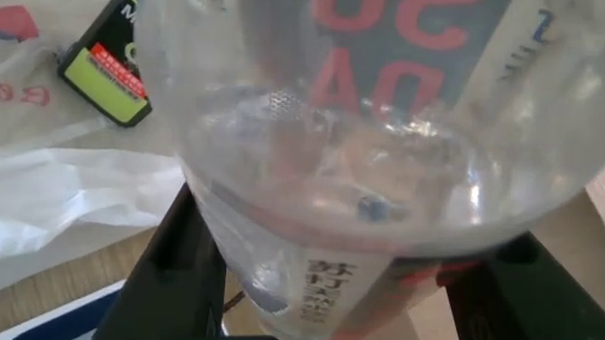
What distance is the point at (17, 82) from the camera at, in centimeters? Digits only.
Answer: 23.2
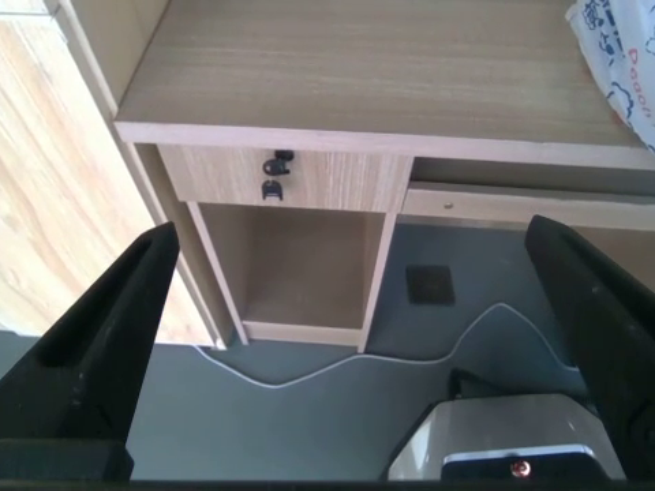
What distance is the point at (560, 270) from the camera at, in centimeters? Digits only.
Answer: 11.6
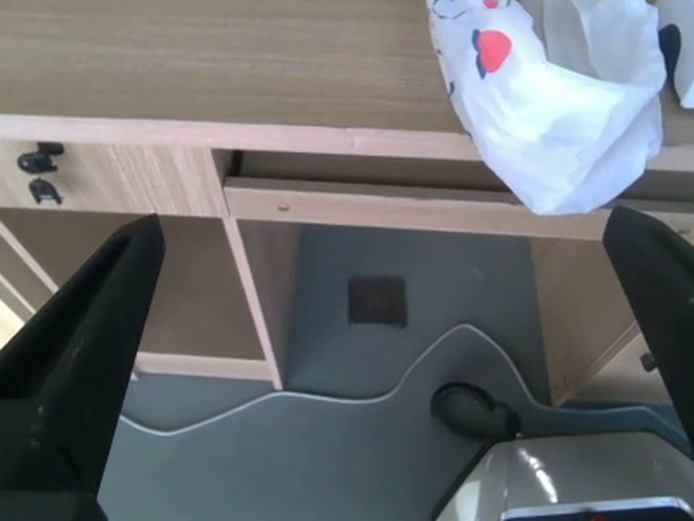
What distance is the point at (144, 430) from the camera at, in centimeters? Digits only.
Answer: 98.4
